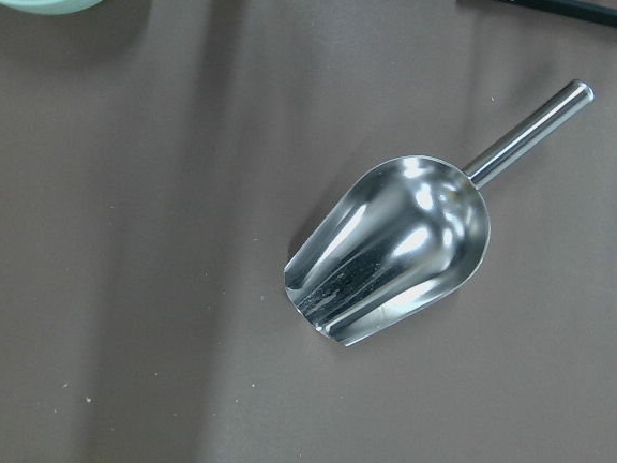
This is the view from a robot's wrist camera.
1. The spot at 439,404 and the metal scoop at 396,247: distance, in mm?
I get 124 millimeters.
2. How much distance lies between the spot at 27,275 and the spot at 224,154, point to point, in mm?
Around 165 millimeters.
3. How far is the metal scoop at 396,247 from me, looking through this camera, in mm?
Somewhere near 337 millimeters.
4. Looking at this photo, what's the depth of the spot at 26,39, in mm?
Around 354 millimeters.
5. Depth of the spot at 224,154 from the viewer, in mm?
Close to 359 millimeters.
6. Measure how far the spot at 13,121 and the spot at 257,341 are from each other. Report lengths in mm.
It comes to 235 millimeters.
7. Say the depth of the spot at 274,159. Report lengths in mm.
The depth is 360 millimeters.
